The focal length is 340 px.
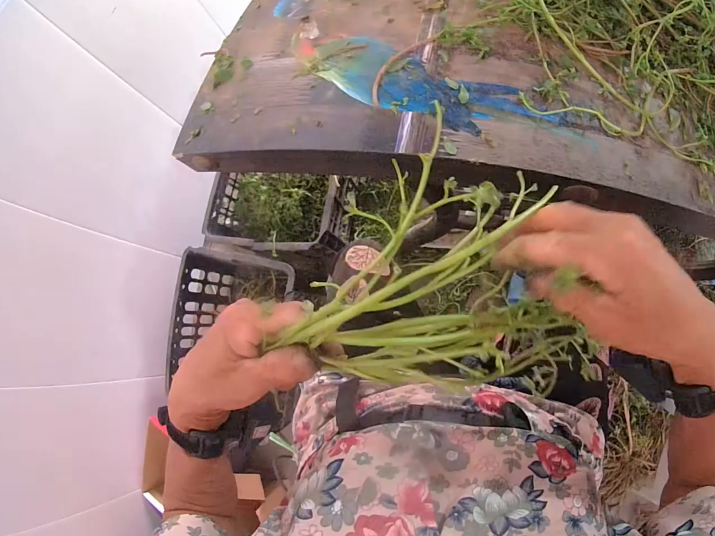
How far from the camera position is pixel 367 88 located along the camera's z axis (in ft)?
0.810

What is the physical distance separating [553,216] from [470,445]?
18.7 cm

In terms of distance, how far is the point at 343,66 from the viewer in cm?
26.0

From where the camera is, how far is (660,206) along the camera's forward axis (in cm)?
74.5

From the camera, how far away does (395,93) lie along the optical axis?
24.2cm

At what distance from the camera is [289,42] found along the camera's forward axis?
283mm

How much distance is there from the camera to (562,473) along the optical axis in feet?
0.648

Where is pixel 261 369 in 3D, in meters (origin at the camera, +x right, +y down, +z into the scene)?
(-0.057, 0.058, 0.190)

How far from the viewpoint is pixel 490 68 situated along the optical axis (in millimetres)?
223

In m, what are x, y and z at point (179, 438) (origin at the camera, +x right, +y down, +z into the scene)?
(-0.146, 0.131, 0.221)

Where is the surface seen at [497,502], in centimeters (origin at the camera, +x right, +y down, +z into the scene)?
(8.9, 16.1, 17.9)

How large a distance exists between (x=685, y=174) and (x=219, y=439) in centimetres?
43.4

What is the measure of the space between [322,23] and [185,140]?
177mm

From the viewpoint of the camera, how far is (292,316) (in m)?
0.184

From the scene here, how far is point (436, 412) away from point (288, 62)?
353 mm

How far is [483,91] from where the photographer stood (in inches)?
8.76

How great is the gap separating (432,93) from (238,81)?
7.66 inches
